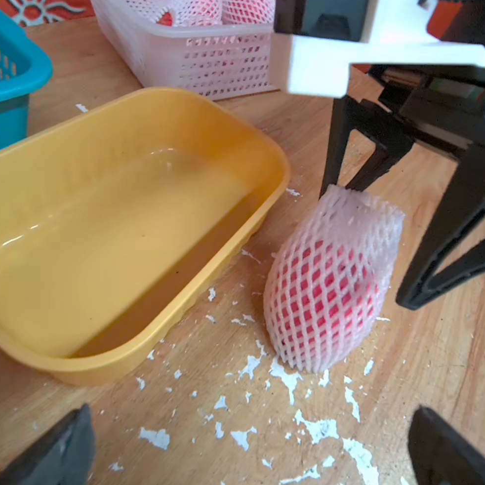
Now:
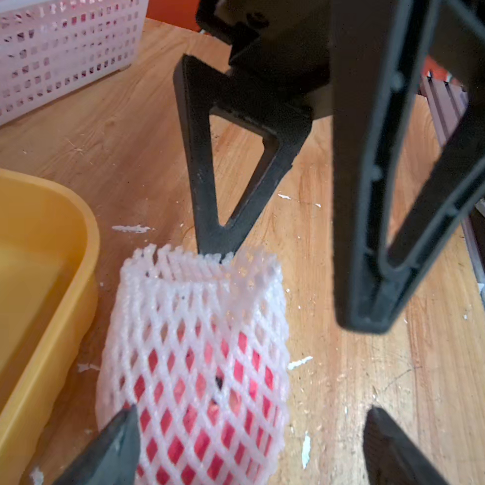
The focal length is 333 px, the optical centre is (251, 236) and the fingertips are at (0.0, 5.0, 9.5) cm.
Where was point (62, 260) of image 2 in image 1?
[249, 189]
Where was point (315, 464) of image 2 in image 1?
[372, 377]
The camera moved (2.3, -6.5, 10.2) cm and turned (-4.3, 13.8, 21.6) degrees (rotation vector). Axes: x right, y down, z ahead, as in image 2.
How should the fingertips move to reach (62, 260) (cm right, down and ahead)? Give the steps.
Match in image 1: (249, 189)
Lens distortion: small
Corrected for the turn = (249, 189) rotated by (4.3, -13.8, -21.6) degrees = (145, 181)
Parallax in x = 145 − 62 = 83 px
Pixels from centre = 145 − 251 = -106 px
Depth = (focal length × move right − pixels from centre × move ahead) / parallax = (333 × 2.3 − (-106) × 10.2) / 83 = (765.9 − (-1081.2)) / 83 = 1847.1 / 83 = 22.3 cm
Right of the camera = (x − centre x) × depth / focal length = (62 − 251) × 22.3 / 333 = -12.7 cm
Down from the camera = (y − centre y) × depth / focal length = (260 − 236) × 22.3 / 333 = 1.6 cm
Offset = (right, down, depth) − fingertips = (-12.7, 1.6, 22.3) − (0.0, 5.0, 9.5) = (-12.7, -3.4, 12.8) cm
If I closed now, would that point be between the fingertips? no
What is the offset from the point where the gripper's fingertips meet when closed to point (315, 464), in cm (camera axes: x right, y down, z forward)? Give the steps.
Match in image 1: (372, 377)
Lens distortion: small
Corrected for the turn = (372, 377) rotated by (4.3, -13.8, -21.6) degrees = (321, 306)
Parallax in y = 306 − 464 = -158 px
Pixels from centre = 306 − 236 = 70 px
Depth = (focal length × move down − pixels from centre × move ahead) / parallax = (333 × (-6.5) − 70 × 10.2) / (-158) = (-2164.5 − 714) / (-158) = -2878.5 / (-158) = 18.2 cm
Right of the camera ≈ 3.5 cm
Down from the camera ≈ 11.7 cm
Offset = (right, down, depth) − fingertips = (3.5, 11.7, 18.2) − (0.0, 5.0, 9.5) = (3.5, 6.7, 8.7) cm
If I closed now, would that point be between the fingertips? no
